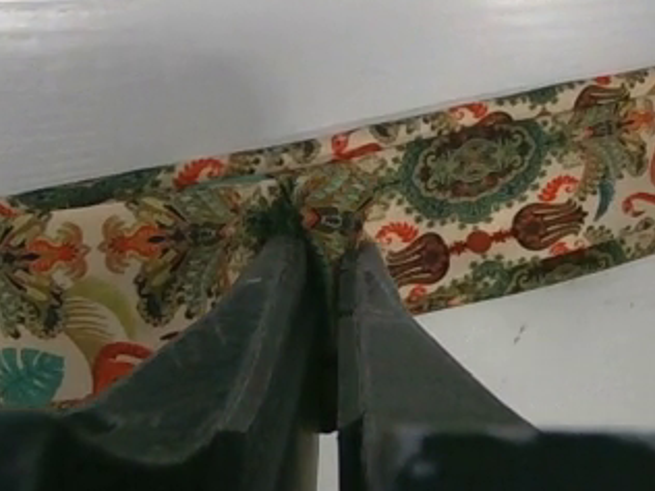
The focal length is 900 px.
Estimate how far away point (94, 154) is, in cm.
17.6
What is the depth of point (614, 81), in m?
0.223
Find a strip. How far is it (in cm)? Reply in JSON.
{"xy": [515, 193], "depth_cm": 21.4}
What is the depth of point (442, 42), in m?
0.208
